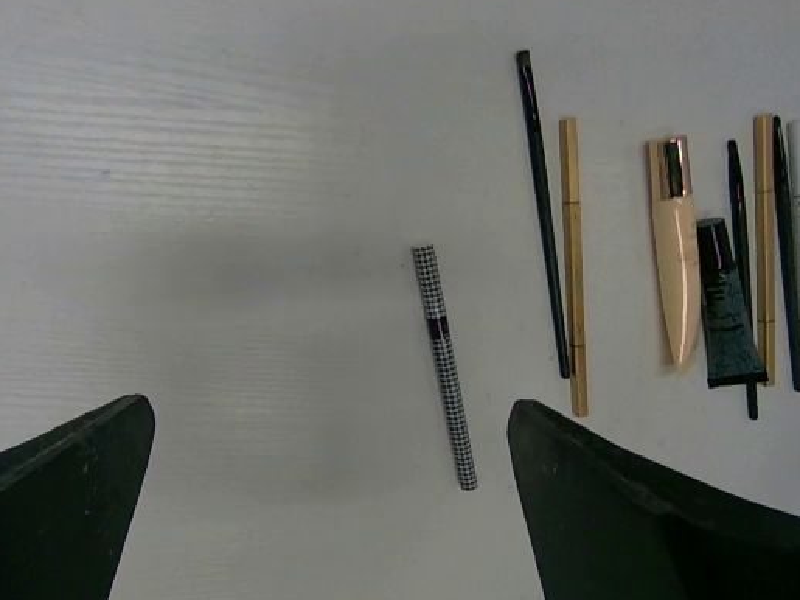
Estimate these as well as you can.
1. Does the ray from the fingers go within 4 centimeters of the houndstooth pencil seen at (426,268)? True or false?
false
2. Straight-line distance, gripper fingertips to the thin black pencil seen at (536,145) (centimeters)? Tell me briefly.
About 20.0 centimeters from the thin black pencil seen at (536,145).
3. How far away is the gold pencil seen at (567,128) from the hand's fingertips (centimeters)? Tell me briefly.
21.2 centimeters from the fingertips.
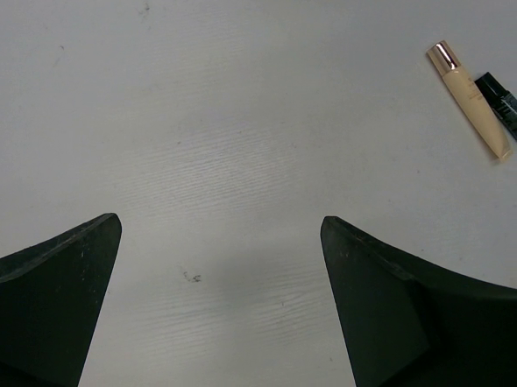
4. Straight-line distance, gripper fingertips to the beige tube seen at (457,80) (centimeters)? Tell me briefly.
About 29.1 centimeters from the beige tube seen at (457,80).
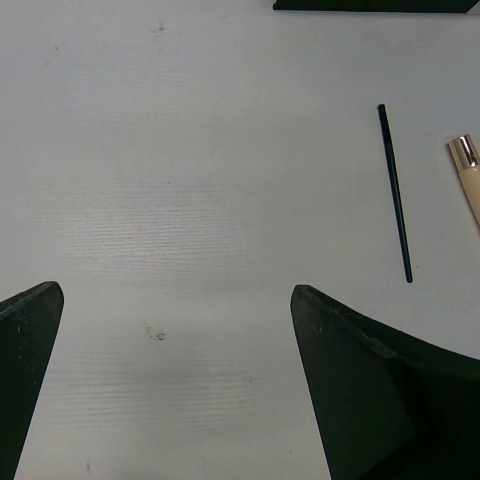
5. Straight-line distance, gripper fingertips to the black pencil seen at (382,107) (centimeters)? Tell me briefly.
About 30.8 centimeters from the black pencil seen at (382,107).
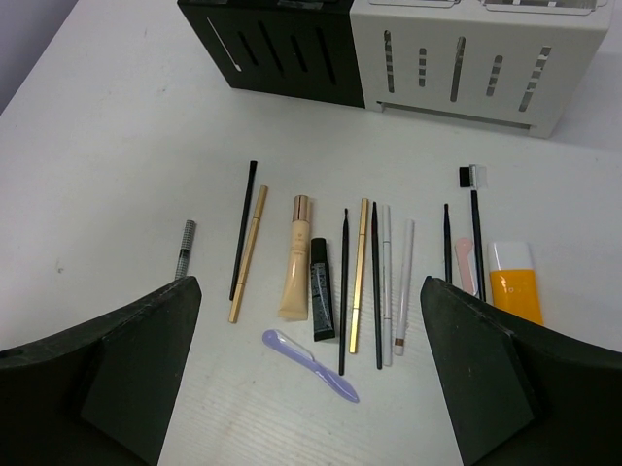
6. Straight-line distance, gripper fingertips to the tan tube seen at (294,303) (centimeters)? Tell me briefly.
About 22.1 centimeters from the tan tube seen at (294,303).
